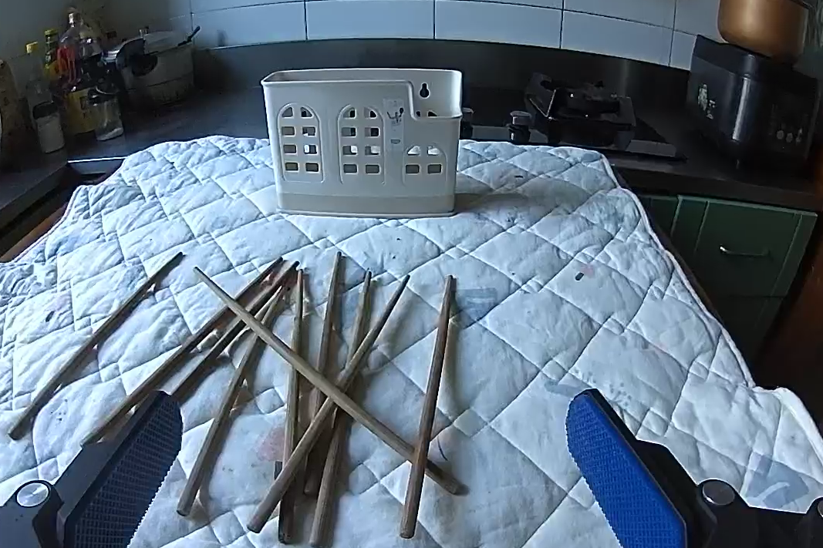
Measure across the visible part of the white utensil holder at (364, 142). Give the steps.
Actual size: about 18.6 cm
Edges: (271, 142), (457, 142)
Apparent size = 457 - 271 = 186 px
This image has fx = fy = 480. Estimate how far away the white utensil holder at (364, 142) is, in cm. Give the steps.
Depth = focal length * actual size / apparent size = 480 * 18.6 / 186 = 48.0 cm
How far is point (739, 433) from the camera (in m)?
0.22
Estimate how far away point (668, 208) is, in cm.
70.1
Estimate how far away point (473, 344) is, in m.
0.33
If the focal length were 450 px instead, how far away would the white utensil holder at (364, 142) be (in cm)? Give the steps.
Depth = focal length * actual size / apparent size = 450 * 18.6 / 186 = 45.0 cm
